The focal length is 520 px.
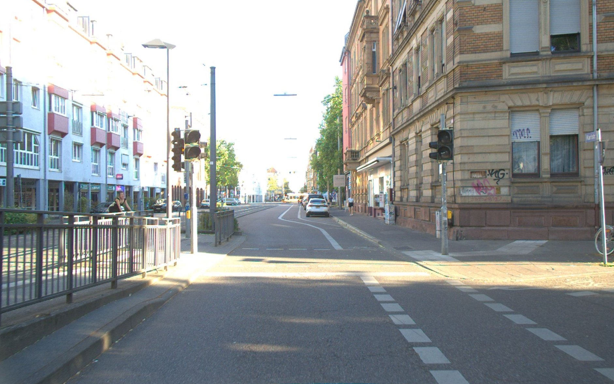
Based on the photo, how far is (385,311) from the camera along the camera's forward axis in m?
6.74

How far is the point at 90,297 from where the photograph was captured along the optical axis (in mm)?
6407

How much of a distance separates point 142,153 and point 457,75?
52929mm

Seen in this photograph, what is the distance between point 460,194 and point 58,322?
14233 mm

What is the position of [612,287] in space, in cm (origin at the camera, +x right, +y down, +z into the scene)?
(494, 147, 844)

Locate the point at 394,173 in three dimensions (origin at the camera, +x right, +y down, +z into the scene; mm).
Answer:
(4820, -952, 28883)

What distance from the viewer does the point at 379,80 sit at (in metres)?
32.2

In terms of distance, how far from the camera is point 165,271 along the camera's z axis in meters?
9.84

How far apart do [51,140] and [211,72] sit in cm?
2626

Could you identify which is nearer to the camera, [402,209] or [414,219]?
[414,219]

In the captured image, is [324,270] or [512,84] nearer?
[324,270]

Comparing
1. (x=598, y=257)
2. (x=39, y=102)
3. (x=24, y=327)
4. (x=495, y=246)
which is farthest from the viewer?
(x=39, y=102)

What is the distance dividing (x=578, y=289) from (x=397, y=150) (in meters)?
20.2

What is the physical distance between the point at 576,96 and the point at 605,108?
3.04 feet

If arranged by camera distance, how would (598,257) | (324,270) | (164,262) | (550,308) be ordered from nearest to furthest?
(550,308)
(164,262)
(324,270)
(598,257)

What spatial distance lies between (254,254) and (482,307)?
7.81 meters

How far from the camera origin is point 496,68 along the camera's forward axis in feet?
55.4

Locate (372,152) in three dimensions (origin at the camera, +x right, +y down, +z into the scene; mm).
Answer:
(4576, -2641, 36263)

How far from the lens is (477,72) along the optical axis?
17015 millimetres

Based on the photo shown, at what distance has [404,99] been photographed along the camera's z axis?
26.2 m

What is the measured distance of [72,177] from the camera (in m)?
45.5

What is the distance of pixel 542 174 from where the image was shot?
1674cm

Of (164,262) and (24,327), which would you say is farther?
(164,262)
